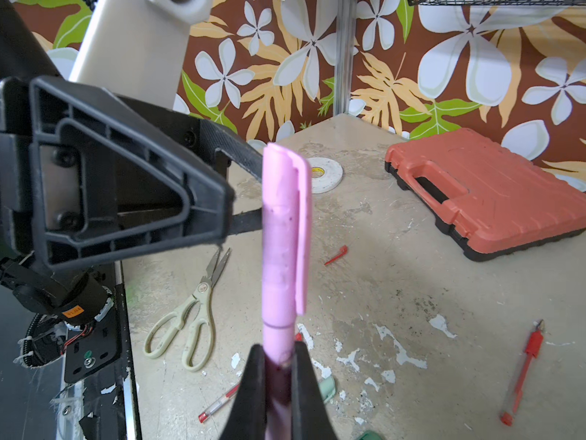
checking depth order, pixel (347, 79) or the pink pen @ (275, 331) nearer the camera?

the pink pen @ (275, 331)

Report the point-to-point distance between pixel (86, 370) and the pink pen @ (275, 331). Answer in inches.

15.6 in

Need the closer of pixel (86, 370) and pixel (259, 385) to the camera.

pixel (259, 385)

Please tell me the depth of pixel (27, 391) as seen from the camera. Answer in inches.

12.1 in

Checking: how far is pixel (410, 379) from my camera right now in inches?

11.9 in

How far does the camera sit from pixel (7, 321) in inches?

14.9 in

